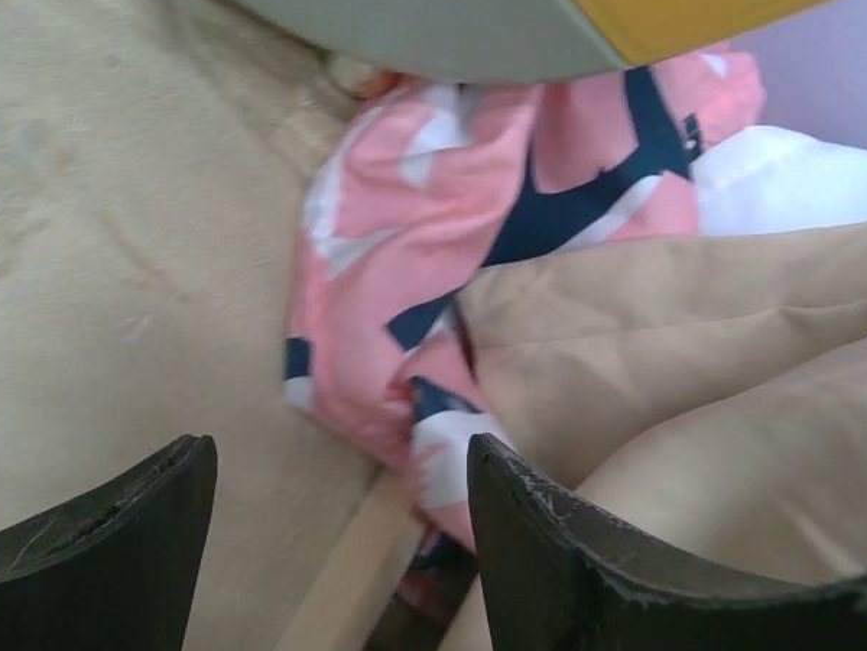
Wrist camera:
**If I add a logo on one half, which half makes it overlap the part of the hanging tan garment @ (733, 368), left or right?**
right

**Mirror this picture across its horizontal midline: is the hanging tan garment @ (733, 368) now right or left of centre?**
right

